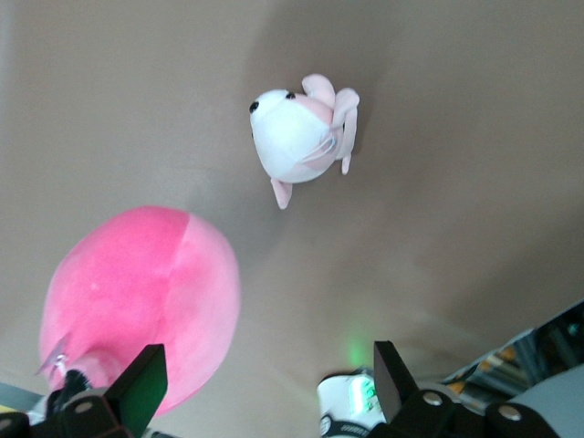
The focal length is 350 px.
**Question:** The small pale pink-and-white plush at 297,137 closer than 20 centimeters to the fingertips?
A. Yes B. No
**Answer:** B. No

